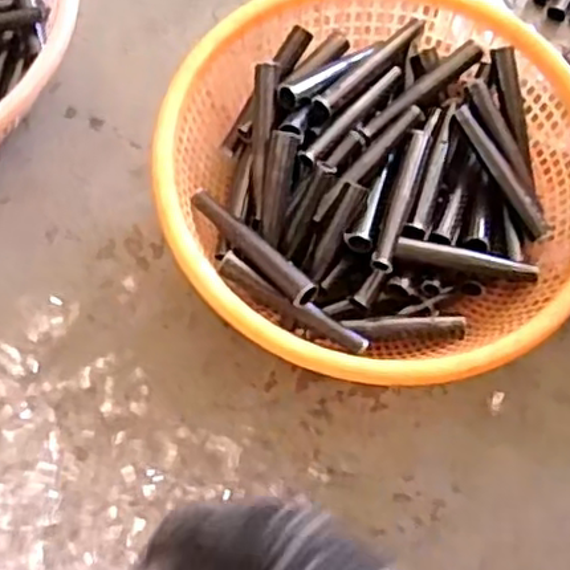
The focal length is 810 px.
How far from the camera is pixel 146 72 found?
2.879 ft

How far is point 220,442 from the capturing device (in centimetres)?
73.7

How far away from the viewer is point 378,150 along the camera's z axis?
0.767 meters

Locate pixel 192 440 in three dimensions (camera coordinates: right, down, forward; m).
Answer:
(-0.083, 0.140, 0.739)

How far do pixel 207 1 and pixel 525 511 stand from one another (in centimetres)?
63.6

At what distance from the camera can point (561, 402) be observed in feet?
2.530

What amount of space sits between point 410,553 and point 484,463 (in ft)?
0.357

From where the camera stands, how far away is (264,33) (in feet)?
2.600

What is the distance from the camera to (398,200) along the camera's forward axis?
0.738 m

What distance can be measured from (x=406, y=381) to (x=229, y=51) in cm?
36.1

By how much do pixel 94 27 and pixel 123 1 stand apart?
0.048 m

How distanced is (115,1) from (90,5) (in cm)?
2.8

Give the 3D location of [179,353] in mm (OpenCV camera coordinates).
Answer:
(-101, 65, 780)

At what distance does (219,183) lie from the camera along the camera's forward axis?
81.2cm

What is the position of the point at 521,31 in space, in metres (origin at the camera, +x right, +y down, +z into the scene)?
(0.232, -0.249, 0.785)

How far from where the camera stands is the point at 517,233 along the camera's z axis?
0.775 metres

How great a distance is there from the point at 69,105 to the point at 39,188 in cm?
10.0

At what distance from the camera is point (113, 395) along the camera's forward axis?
2.456 ft
